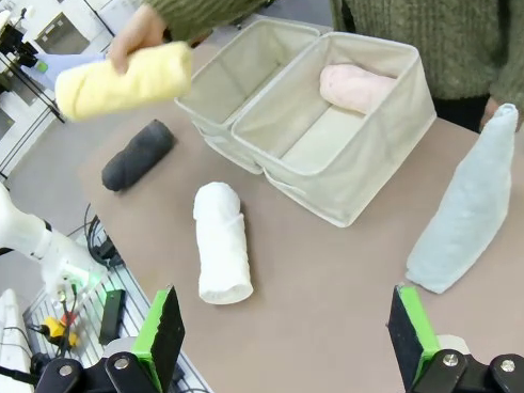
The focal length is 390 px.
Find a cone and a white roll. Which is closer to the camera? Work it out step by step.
Cone: pixel (465, 206), depth ≈ 42.7 cm
White roll: pixel (224, 256), depth ≈ 59.1 cm
Compare the depths: 42.7 < 59.1
Closer: cone
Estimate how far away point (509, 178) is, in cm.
43.7
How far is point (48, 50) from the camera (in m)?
3.61
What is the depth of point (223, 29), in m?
3.18
